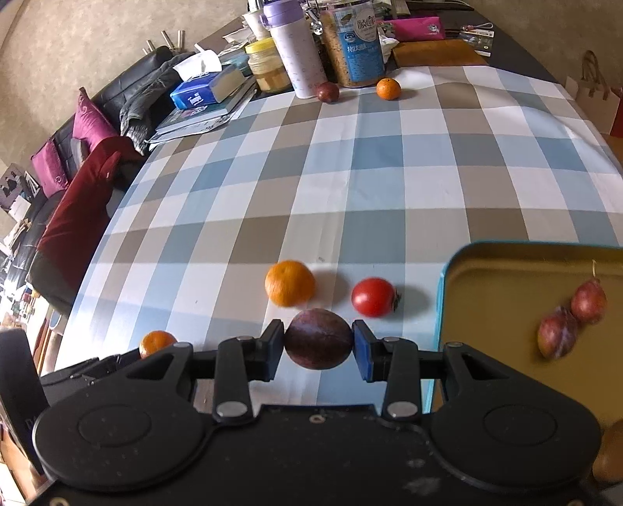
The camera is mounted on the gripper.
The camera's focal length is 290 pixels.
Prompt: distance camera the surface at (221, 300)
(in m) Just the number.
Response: 0.298

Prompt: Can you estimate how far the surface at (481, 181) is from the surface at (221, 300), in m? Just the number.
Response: 0.314

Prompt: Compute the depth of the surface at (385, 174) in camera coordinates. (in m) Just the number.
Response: 0.324

